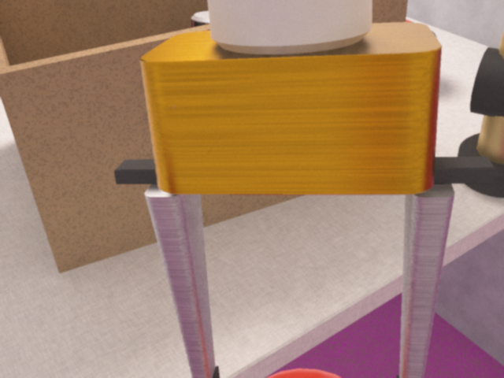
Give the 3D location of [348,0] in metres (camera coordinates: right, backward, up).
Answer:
(0.028, -0.172, 0.054)

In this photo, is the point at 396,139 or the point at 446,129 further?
the point at 446,129

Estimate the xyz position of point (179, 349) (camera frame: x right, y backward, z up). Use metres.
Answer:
(-0.064, -0.524, -0.140)

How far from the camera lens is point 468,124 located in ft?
2.628

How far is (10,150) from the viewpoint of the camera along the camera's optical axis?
2.647 ft

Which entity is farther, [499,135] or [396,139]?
[499,135]

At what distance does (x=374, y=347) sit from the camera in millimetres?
1314

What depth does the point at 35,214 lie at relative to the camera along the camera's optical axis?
68.9 centimetres

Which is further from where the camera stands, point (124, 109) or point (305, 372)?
point (124, 109)

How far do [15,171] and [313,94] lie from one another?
2.200 feet

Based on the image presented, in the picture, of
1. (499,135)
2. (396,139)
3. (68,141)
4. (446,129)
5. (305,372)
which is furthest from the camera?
(446,129)

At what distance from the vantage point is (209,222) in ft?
2.149

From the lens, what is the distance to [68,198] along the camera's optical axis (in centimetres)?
56.6

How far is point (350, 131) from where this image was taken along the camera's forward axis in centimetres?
17.8

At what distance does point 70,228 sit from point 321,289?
0.824 feet

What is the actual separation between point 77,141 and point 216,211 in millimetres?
176

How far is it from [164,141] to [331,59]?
5.8cm

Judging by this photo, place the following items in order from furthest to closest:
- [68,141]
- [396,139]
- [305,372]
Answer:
[68,141]
[305,372]
[396,139]

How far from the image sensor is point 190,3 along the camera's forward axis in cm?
81.7

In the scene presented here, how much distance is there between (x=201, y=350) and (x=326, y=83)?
0.128m

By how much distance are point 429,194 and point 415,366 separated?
3.01 inches

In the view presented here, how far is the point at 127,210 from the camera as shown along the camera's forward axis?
60.1 centimetres

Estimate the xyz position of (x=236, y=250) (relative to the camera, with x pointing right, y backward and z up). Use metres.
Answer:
(-0.016, -0.624, -0.064)
